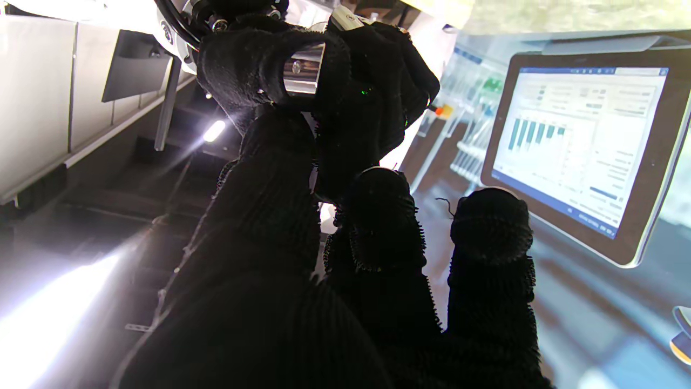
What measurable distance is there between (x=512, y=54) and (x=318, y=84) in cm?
94.9

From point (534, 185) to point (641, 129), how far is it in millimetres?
204

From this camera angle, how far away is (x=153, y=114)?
172.48 inches

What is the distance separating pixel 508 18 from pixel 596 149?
321 mm

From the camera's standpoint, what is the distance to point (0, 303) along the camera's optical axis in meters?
2.249

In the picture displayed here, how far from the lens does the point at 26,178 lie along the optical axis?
2.719 m

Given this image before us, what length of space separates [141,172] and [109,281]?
1884 millimetres

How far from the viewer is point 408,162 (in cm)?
109.5

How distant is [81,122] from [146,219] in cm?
126.0

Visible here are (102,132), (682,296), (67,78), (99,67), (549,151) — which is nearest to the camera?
(682,296)

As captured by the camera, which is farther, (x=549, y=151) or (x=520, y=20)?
(x=549, y=151)

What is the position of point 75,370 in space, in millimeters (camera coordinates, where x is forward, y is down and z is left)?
(1935, 1179, 1778)

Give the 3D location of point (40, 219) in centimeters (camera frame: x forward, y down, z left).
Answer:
(287.7, 25.4, 298.9)

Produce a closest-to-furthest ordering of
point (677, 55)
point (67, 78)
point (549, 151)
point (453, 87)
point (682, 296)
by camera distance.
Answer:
point (682, 296) → point (677, 55) → point (549, 151) → point (453, 87) → point (67, 78)

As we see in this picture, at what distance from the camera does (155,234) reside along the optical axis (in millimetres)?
3187

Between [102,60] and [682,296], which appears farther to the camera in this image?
[102,60]

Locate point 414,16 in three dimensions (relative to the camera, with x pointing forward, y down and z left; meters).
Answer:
(1.237, -0.744, -0.305)

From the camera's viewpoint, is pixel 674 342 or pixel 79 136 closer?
pixel 674 342

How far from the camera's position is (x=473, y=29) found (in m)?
0.756

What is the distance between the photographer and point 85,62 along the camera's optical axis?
2961 mm

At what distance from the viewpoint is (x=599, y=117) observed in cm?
58.7

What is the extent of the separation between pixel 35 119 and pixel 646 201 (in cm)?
394.1

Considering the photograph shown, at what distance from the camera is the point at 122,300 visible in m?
2.472
